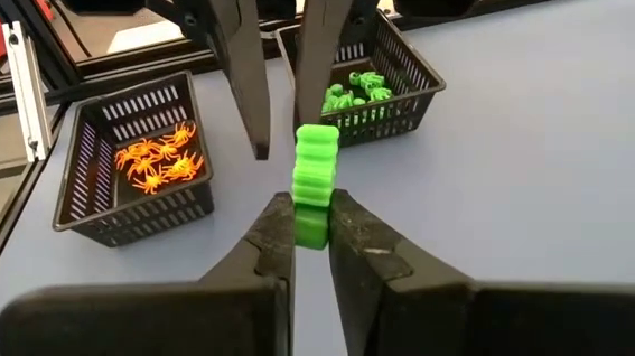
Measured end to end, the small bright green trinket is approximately 34 mm.
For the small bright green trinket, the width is 11 mm.
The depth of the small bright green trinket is 96 mm.
